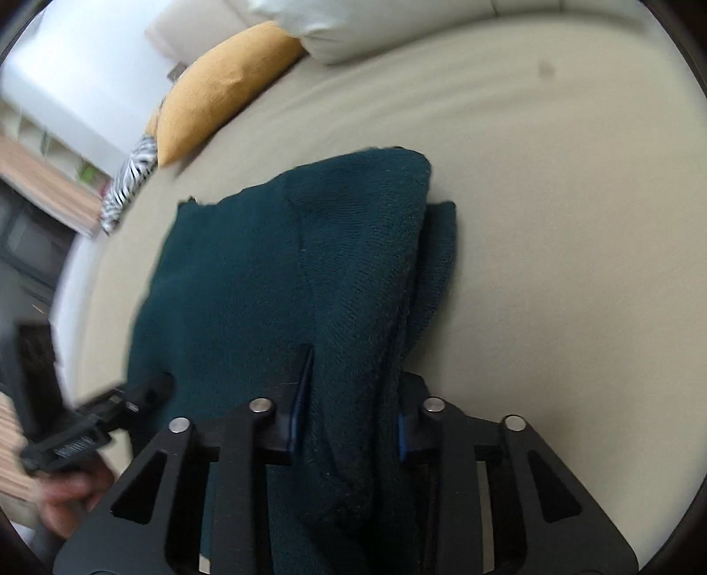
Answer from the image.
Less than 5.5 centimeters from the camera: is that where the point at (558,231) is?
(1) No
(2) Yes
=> 1
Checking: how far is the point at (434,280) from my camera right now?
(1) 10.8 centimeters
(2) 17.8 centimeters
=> 1
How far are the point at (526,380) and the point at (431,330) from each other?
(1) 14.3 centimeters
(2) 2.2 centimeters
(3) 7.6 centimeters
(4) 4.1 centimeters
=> 4
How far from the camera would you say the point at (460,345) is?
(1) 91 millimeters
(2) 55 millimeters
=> 1
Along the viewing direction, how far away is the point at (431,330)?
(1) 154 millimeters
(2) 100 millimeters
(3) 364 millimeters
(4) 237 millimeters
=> 2
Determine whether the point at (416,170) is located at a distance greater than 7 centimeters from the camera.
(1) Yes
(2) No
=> 1
